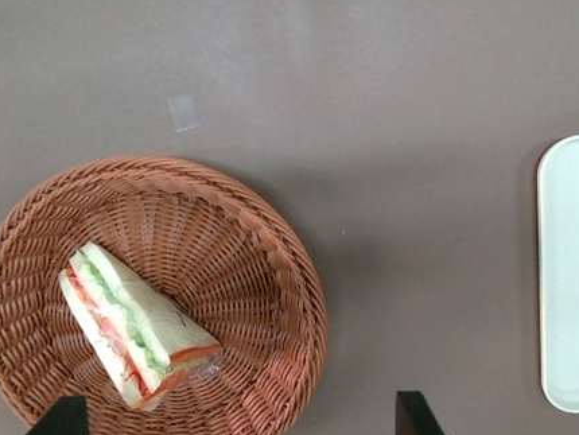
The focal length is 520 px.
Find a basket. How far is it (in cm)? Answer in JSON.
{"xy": [247, 263], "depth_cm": 46.8}
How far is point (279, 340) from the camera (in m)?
0.476
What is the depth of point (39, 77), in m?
0.450
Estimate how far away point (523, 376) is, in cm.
50.0
